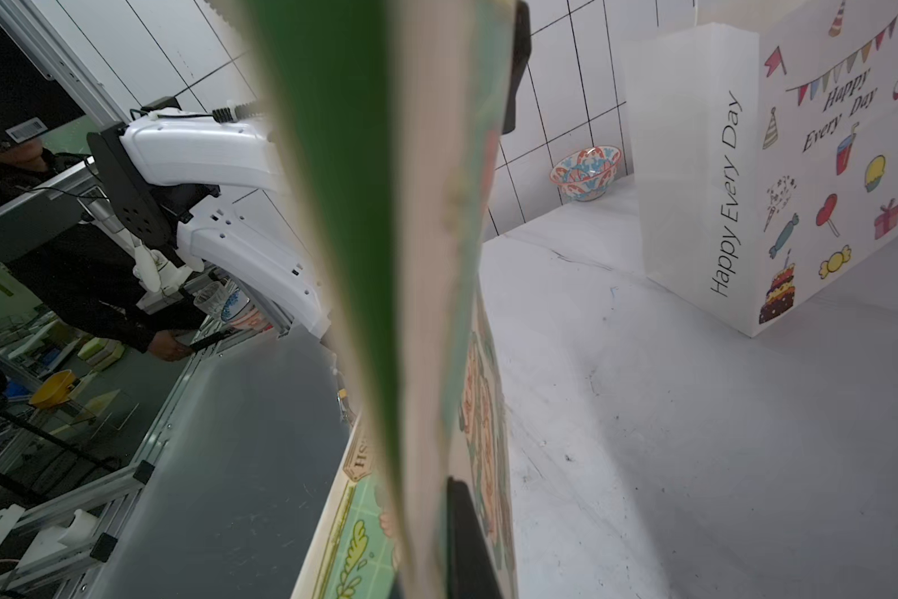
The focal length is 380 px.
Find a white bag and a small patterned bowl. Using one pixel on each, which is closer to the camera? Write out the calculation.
White bag: pixel (776, 110), depth ≈ 27.8 cm
Small patterned bowl: pixel (583, 174), depth ≈ 67.6 cm
Comparison: 27.8 < 67.6
Closer: white bag
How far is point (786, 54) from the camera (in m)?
0.261
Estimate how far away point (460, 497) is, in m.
0.086
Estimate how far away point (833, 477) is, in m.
0.283
